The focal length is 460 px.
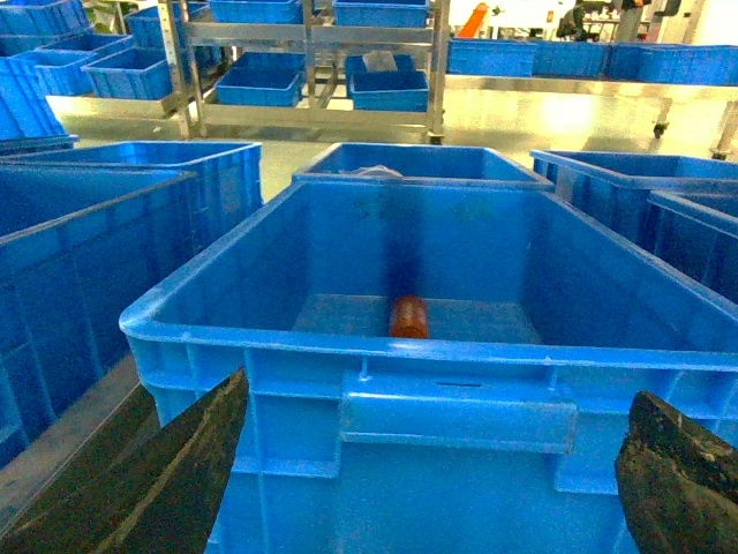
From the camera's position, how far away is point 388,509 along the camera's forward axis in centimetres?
23.9

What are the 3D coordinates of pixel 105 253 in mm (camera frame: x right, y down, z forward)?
(-257, -33, 437)

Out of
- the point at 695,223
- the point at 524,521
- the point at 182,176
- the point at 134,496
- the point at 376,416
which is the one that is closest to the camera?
the point at 134,496

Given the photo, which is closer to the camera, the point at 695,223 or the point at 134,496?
the point at 134,496

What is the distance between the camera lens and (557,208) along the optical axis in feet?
1.689

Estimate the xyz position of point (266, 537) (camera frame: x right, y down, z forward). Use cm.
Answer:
(-5.9, 13.4, 24.8)

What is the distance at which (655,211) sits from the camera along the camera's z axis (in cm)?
60.0

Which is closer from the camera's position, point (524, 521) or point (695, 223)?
point (524, 521)

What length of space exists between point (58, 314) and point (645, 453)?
421 mm

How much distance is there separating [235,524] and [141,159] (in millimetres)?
996

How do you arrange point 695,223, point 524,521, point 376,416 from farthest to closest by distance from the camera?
point 695,223 > point 524,521 > point 376,416

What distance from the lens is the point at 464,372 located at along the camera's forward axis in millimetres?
201

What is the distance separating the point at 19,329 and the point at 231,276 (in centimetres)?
16.0

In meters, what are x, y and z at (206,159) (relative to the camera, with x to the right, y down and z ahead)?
(-0.276, -0.208, 0.751)

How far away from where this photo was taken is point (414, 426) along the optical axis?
0.202m

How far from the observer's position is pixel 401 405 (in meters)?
0.197

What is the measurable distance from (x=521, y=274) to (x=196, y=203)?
1.640ft

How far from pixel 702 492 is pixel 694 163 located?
1127mm

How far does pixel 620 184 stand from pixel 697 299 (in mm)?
410

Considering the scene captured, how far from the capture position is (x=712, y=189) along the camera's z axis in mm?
616

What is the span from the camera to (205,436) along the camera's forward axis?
0.082m

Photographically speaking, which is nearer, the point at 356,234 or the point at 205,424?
the point at 205,424

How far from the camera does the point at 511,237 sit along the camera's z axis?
60.2 centimetres
